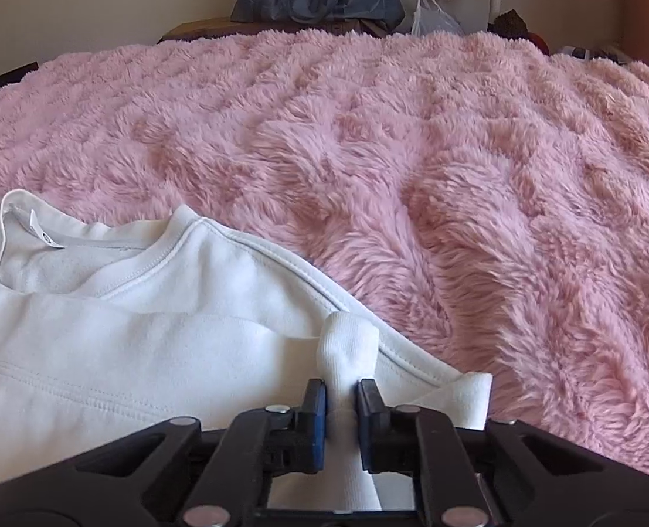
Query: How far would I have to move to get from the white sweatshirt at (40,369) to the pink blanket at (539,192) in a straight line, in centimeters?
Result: about 30.1 centimeters
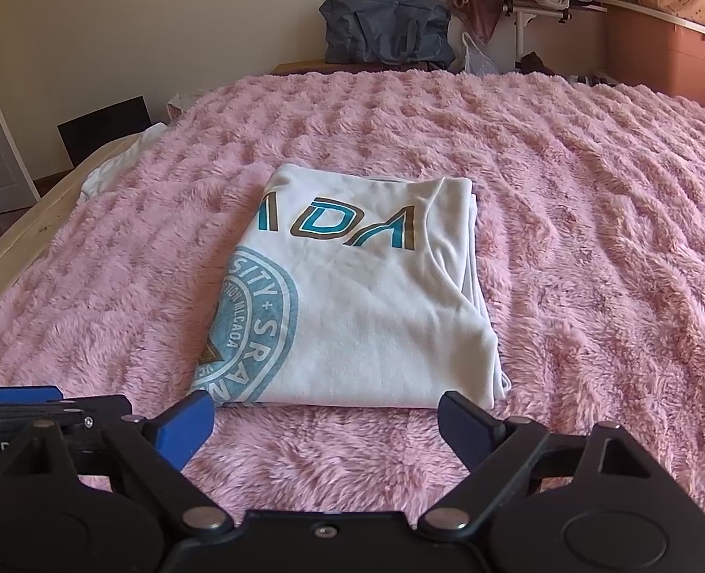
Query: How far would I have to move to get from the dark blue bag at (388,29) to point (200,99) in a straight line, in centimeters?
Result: about 91.0 centimeters
